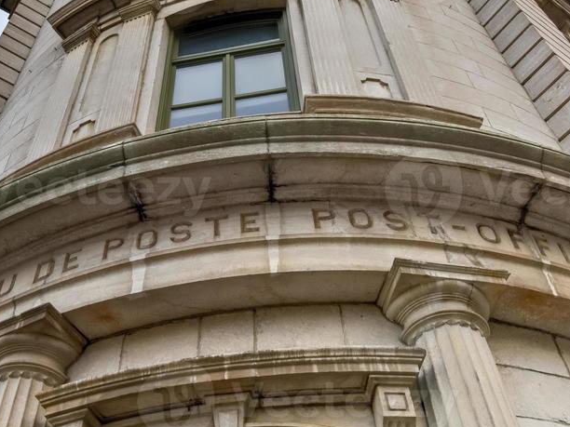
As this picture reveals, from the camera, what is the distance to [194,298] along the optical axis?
649cm

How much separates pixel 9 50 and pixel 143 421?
10823 mm

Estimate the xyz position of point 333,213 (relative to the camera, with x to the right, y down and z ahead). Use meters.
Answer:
(0.45, 0.00, 6.96)

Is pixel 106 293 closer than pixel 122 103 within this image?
Yes

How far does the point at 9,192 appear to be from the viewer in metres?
7.25

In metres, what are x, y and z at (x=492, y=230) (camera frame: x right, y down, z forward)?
(2.00, 0.16, 7.24)

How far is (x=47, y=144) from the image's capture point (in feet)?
31.4

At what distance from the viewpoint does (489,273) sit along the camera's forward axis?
253 inches

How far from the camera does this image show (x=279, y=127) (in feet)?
22.8

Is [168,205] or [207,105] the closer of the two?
[168,205]

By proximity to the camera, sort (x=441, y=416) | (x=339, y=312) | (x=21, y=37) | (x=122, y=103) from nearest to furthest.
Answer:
(x=441, y=416), (x=339, y=312), (x=122, y=103), (x=21, y=37)

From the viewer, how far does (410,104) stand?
848cm

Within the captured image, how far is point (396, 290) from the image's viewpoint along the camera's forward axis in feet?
20.8

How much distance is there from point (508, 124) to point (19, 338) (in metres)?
6.76

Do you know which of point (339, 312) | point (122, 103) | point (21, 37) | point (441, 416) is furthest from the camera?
point (21, 37)

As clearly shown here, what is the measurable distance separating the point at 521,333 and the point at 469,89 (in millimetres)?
4425

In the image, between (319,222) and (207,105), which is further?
(207,105)

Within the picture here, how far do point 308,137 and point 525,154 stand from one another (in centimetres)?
217

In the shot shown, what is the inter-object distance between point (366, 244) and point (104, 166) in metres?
2.62

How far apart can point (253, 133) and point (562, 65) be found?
20.5ft

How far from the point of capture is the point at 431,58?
10.5 m

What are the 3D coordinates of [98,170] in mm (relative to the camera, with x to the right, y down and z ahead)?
(-1825, -419, 7049)

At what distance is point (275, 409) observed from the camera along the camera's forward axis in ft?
19.0
